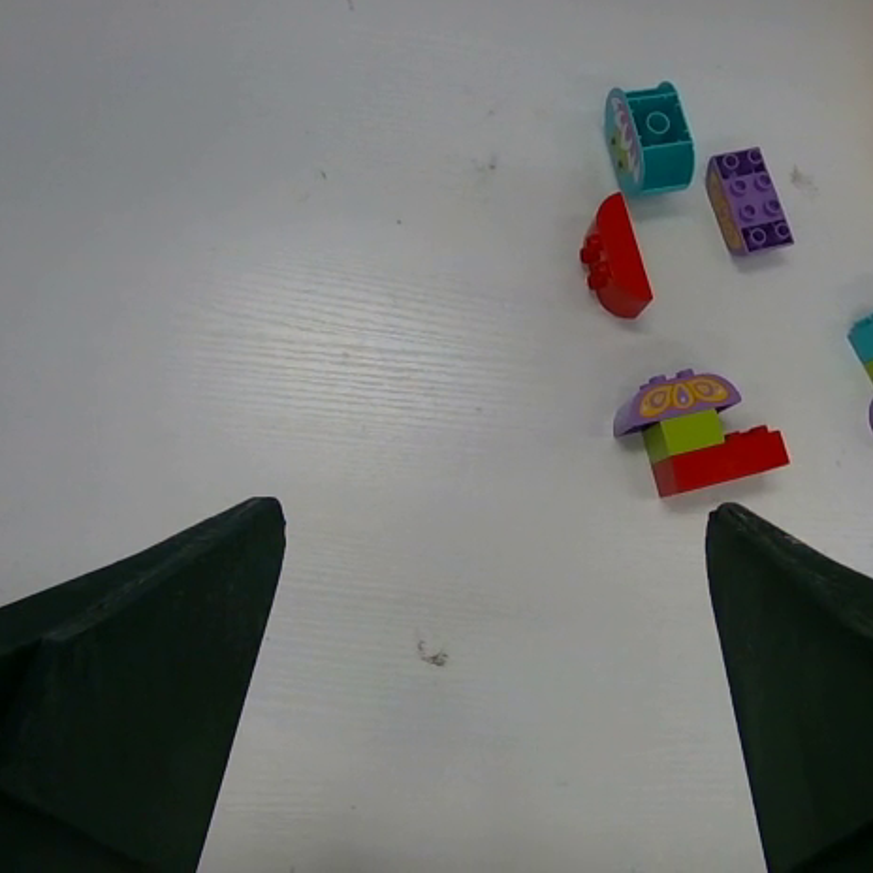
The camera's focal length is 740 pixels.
Counting everything to the gripper's right as seen by the camera, is the purple two-by-four brick at (751, 194) one of the things counted?
A) no
B) yes
B
Which edge of the image, right or left, is the gripper closer to than the purple two-by-four brick at (751, 194) is?
A) right
B) left
B
